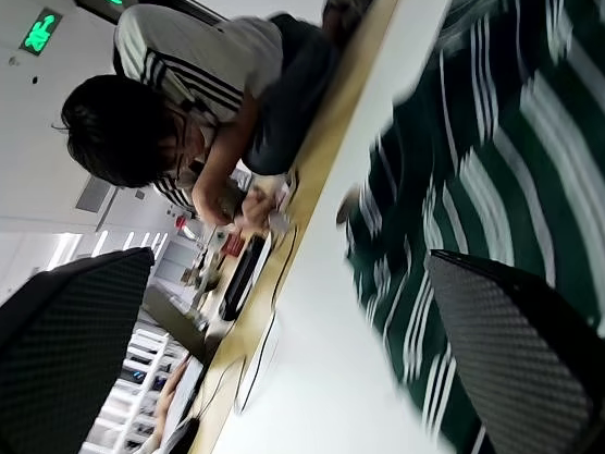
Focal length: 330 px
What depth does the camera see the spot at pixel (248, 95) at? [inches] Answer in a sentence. In camera coordinates, the spot at pixel (248, 95) has a depth of 33.2 inches.
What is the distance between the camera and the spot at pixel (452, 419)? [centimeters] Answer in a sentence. The z-distance from the camera to the spot at pixel (452, 419) is 13.9 centimeters.
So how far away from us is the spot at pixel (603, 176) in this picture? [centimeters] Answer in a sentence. The z-distance from the camera to the spot at pixel (603, 176) is 13.1 centimeters.
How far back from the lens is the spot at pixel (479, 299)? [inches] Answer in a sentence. The distance from the camera to the spot at pixel (479, 299) is 2.7 inches.
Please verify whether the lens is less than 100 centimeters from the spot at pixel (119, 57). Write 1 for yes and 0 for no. 1
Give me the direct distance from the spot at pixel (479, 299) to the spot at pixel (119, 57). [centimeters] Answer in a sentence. As the crow flies, the spot at pixel (479, 299) to the spot at pixel (119, 57) is 89.2 centimeters.
